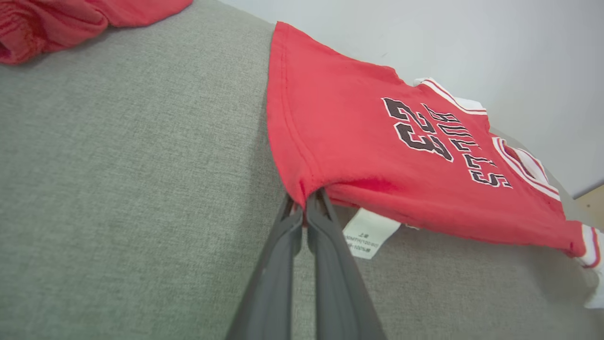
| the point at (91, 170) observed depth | 4.4 in |
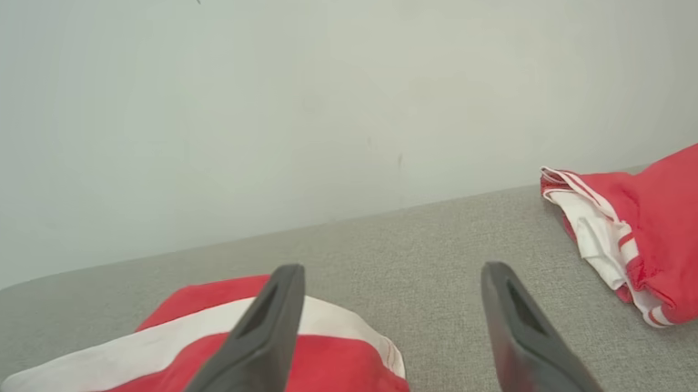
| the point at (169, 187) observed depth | 26.4 in |
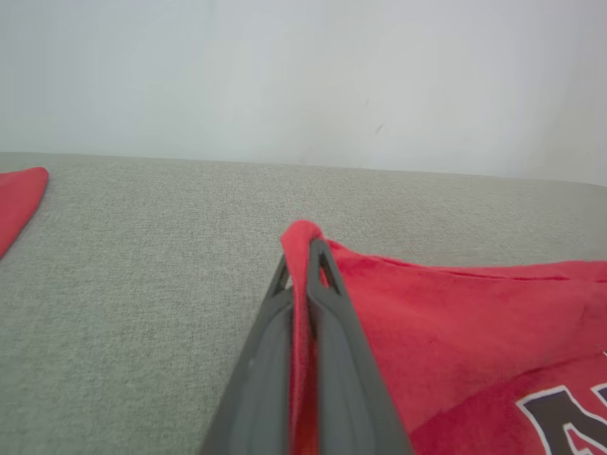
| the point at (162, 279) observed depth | 6.5 in |
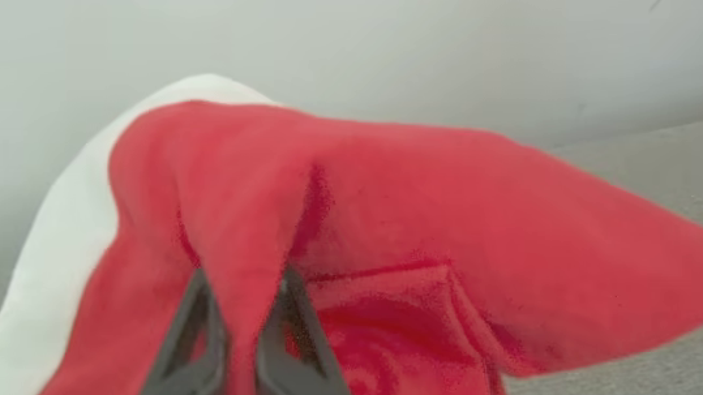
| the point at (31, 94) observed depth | 14.6 in |
